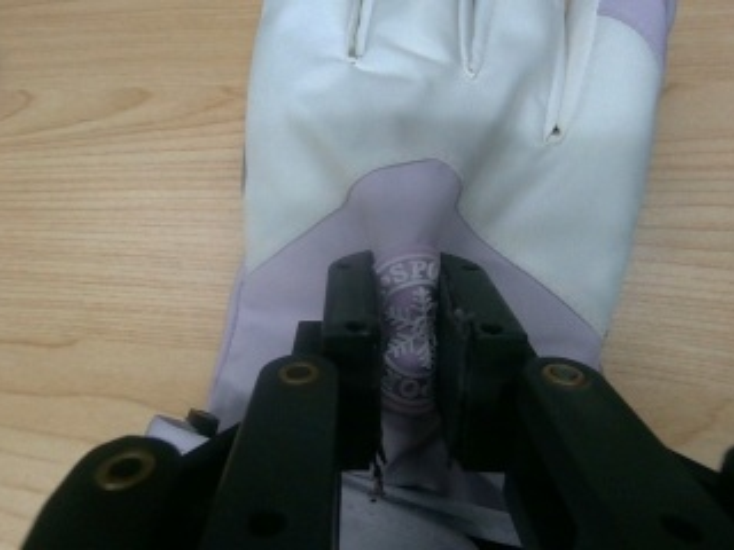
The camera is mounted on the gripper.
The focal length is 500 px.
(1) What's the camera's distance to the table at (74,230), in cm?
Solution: The table at (74,230) is at a depth of 16.9 centimetres.
